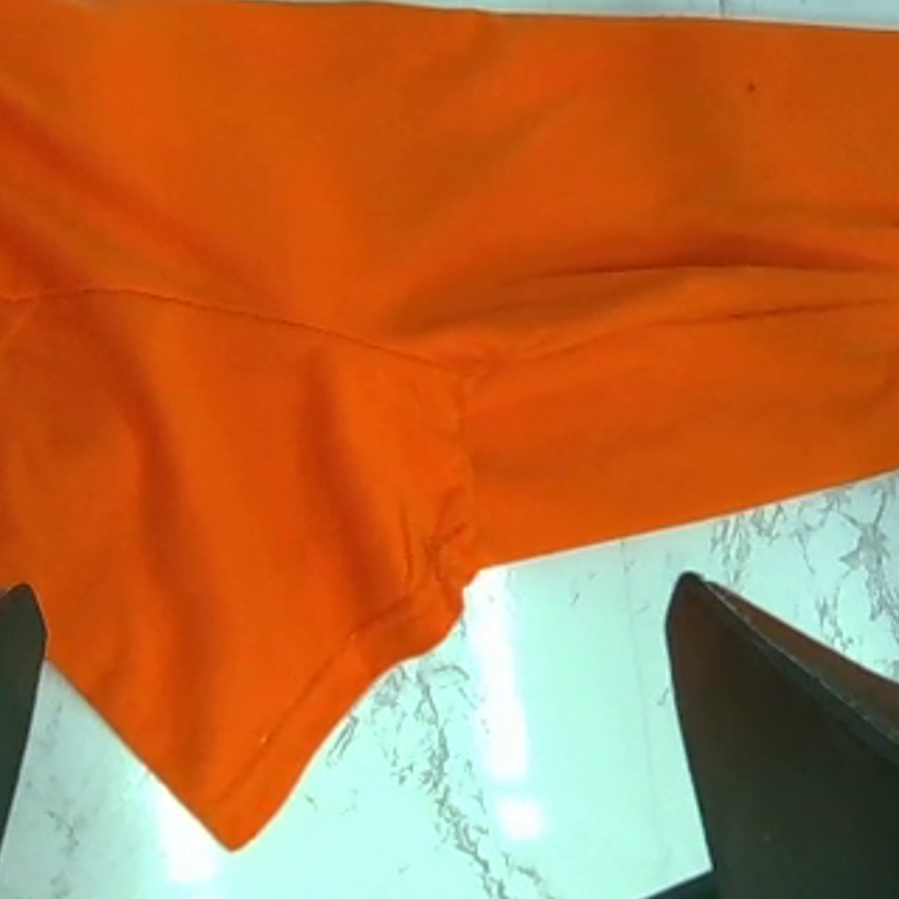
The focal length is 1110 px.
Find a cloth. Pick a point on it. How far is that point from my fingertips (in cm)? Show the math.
Where the fingertips would meet: at (349, 600), depth ≈ 14.9 cm
Cloth: at (223, 324), depth ≈ 33.5 cm
Forward = object depth − fingertip depth = 33.5 − 14.9 = 18.6 cm
Right of the fingertips ≈ -4.0 cm
Down from the fingertips ≈ -6.1 cm
Distance = √(forward² + right² + down²) = √(18.6² + (-4.0)² + (-6.1)²) = 20.0 cm
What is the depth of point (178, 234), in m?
0.329
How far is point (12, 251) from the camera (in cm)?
31.3
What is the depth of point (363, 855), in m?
0.377
